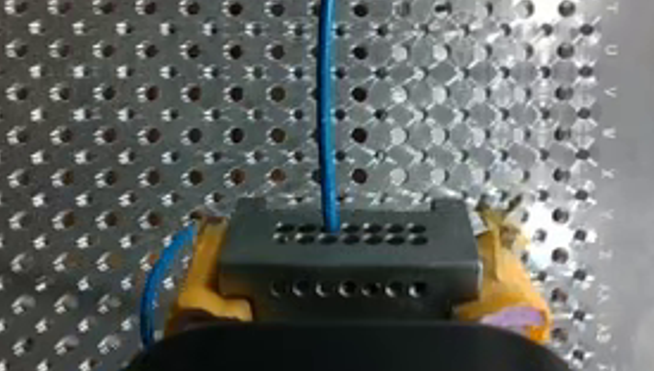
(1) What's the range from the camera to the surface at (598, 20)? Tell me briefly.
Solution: Depth: 36.4cm.
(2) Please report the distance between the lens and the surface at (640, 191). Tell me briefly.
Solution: Around 36.5cm.
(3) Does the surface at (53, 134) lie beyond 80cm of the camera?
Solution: No
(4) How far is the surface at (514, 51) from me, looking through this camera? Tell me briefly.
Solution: Roughly 36.2cm.
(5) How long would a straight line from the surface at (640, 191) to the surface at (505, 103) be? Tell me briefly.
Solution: About 8.4cm apart.
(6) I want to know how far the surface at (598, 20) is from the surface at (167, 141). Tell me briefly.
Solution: ~22.6cm
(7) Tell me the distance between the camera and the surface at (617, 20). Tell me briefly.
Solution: Looks like 36.5cm.
